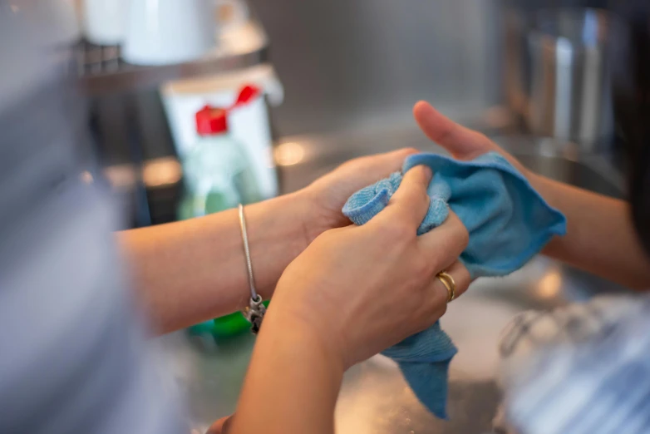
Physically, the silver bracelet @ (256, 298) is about 3 inches in length.
